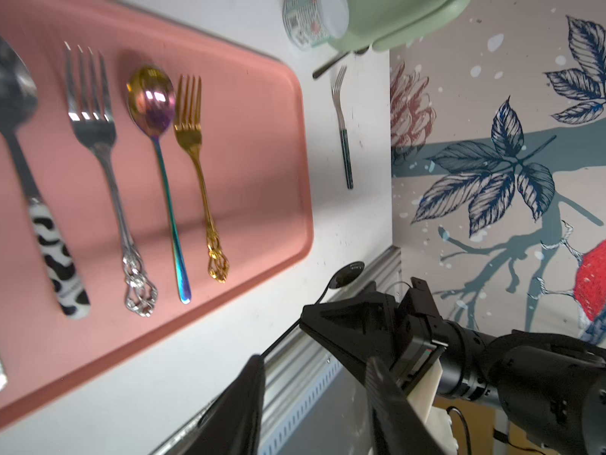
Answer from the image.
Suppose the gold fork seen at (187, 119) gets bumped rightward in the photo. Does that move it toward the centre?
yes
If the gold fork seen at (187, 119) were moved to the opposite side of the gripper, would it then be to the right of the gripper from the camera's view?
yes
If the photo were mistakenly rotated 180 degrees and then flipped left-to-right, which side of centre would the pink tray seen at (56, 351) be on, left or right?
left
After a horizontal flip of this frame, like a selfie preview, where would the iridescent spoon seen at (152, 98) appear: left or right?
right
